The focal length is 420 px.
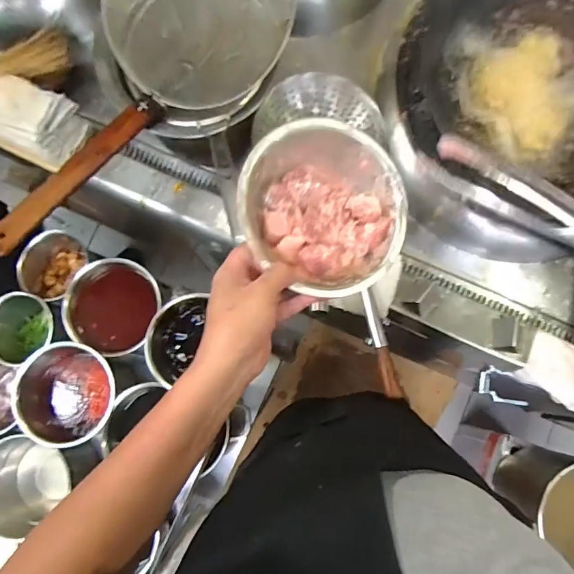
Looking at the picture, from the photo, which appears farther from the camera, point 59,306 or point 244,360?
point 59,306

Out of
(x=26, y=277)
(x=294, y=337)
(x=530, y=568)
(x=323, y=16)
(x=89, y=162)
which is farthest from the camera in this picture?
(x=294, y=337)

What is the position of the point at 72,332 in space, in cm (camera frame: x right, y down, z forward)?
(-33.4, 7.9, 67.3)

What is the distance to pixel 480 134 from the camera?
66.2cm

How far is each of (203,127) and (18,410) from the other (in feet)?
1.703

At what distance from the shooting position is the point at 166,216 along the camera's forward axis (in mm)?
852

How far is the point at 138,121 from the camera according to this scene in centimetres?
68.7

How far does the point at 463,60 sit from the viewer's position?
2.226 feet

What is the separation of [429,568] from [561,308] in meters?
0.699

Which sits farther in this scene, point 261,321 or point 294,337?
point 294,337

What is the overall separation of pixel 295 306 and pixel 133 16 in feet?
1.886

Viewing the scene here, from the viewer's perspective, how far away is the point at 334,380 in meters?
1.493

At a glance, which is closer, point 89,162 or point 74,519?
point 74,519

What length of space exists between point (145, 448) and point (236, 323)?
0.120 meters

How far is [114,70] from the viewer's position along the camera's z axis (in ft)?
2.379

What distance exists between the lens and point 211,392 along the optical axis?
33.9cm

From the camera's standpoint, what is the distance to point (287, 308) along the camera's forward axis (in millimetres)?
409

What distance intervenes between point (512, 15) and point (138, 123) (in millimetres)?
600

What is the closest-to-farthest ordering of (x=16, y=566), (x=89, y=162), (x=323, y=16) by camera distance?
(x=16, y=566) → (x=89, y=162) → (x=323, y=16)

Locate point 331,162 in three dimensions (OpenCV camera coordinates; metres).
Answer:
(0.049, -0.127, 0.469)

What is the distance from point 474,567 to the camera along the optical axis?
217mm

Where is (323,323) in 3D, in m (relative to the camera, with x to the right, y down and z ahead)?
(0.130, 0.141, 1.455)

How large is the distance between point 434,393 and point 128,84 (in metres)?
1.259
